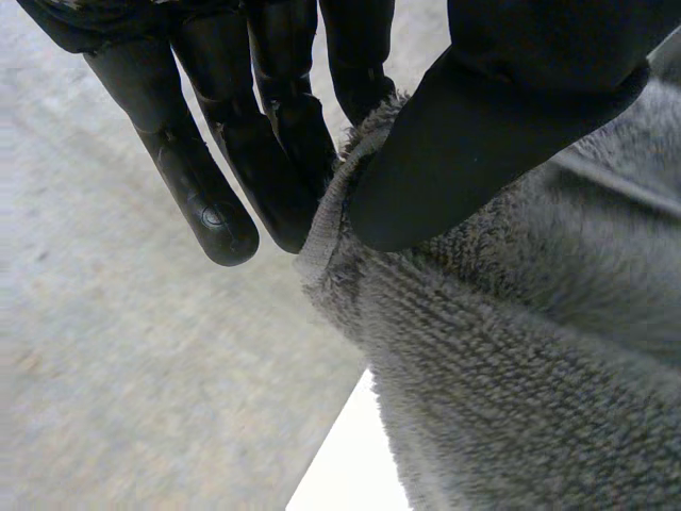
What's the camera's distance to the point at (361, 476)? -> around 20.2 inches
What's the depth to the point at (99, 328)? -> around 22.5 inches
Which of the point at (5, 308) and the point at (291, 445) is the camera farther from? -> the point at (291, 445)
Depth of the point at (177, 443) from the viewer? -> around 23.0 inches
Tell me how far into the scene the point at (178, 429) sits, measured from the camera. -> around 23.1 inches
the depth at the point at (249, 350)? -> around 25.3 inches
